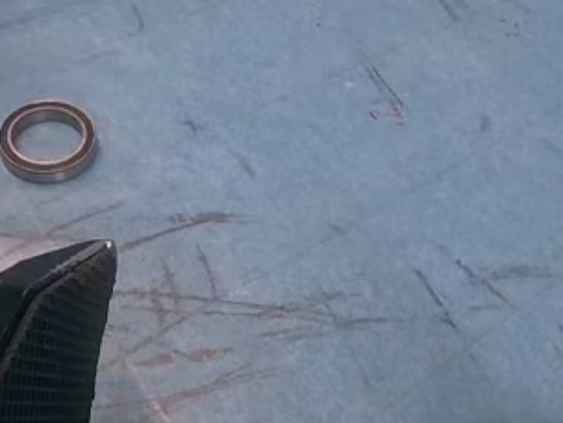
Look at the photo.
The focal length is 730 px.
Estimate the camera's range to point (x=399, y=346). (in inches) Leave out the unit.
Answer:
5.9
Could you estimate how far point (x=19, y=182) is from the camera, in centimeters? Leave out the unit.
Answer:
15.6
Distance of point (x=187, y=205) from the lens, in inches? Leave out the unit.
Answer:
6.3
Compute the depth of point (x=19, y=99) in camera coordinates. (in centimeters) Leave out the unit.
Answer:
16.9
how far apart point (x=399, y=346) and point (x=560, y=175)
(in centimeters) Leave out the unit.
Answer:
7.0
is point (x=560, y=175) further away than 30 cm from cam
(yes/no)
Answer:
no
